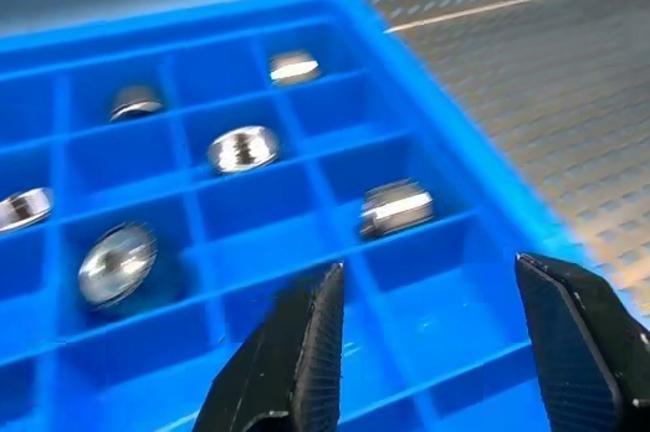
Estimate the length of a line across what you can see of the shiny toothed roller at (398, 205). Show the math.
Actual size ≈ 3.1 cm
Opposite edges: (361, 218), (430, 195)
Size in the image = √((430 - 361)² + (218 - 195)²) = 73 px
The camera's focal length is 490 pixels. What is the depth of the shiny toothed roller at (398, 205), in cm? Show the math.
Distance from the camera = focal length · actual size / size in the image = 490 · 3.1 / 73 = 20.8 cm
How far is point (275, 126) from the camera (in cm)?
24.5
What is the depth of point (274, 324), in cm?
7.7
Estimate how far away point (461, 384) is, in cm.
15.1
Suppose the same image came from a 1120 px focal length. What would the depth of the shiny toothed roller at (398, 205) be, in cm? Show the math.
Distance from the camera = focal length · actual size / size in the image = 1120 · 3.1 / 73 = 47.6 cm
